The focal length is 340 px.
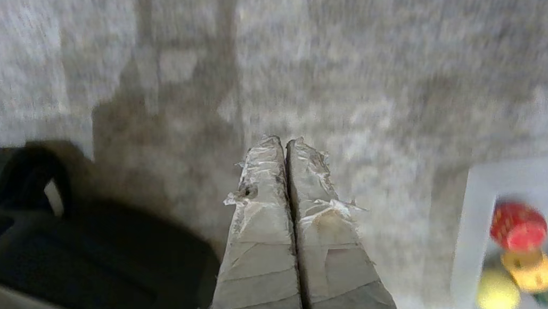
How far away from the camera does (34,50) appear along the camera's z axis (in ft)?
1.300

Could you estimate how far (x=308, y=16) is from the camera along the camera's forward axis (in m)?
0.382

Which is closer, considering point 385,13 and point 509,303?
point 385,13

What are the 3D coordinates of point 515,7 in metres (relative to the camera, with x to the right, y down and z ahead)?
(0.252, -0.153, 0.380)

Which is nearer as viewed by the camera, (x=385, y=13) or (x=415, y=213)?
(x=385, y=13)

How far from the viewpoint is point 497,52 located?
401 mm

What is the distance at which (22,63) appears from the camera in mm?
403

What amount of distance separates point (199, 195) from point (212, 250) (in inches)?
3.99

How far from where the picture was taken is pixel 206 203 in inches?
19.52

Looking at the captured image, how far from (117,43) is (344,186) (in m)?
0.340

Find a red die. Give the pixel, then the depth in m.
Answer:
(518,226), 0.467 m

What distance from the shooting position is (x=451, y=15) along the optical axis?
383mm

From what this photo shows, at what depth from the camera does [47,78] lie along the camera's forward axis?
1.347 ft

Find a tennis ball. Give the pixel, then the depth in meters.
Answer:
(496, 295), 0.502 meters

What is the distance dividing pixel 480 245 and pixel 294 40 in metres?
0.344

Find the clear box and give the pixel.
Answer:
[466, 234]

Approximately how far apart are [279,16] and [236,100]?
0.352ft

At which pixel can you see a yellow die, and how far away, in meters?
(530, 270), 0.487 meters

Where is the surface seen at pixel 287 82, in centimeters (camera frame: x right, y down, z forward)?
(1.6, -8.5, 41.4)

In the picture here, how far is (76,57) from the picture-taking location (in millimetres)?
400
